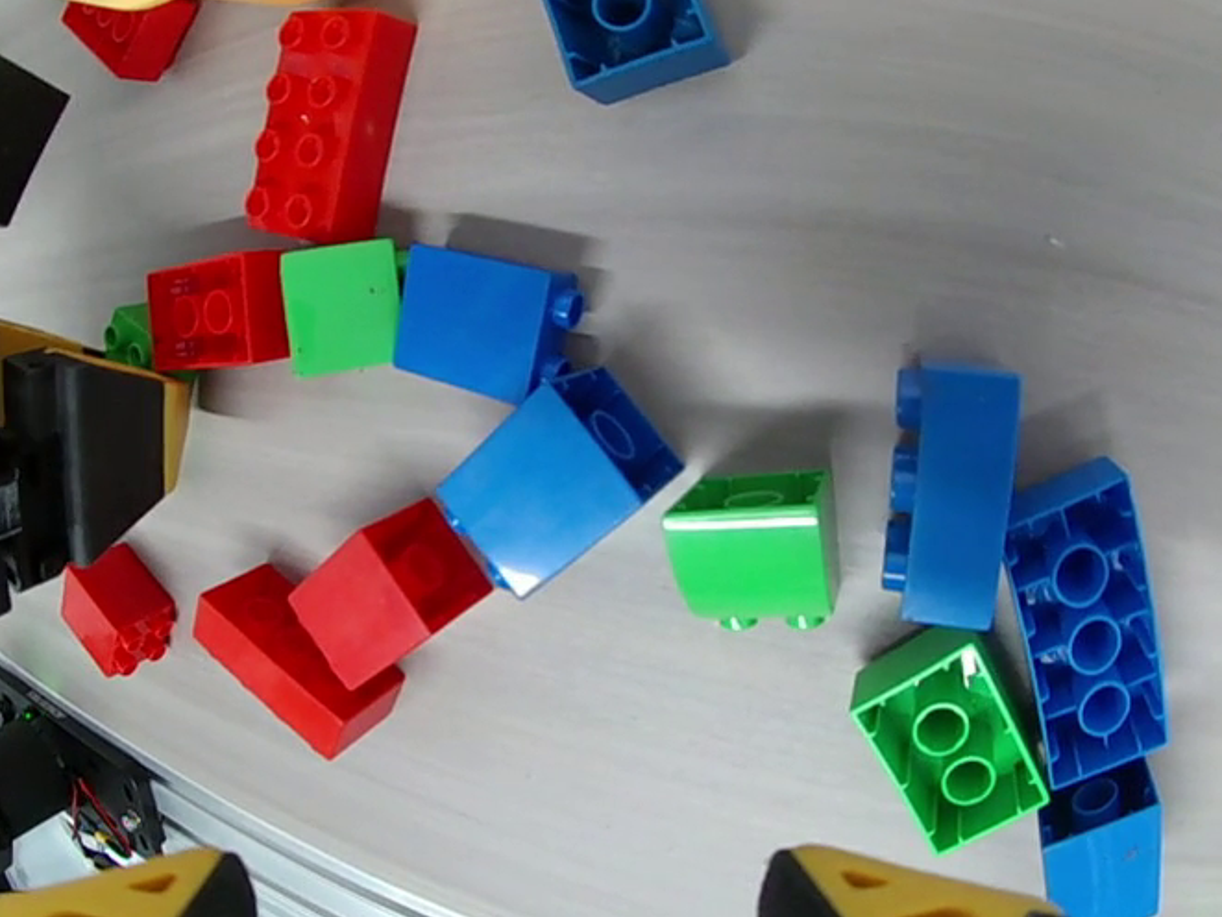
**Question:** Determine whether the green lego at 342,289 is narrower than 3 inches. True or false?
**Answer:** true

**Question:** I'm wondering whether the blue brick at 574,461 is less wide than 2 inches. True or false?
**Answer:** true

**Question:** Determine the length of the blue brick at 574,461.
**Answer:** 1.9 inches

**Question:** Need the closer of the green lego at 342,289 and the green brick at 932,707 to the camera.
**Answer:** the green brick

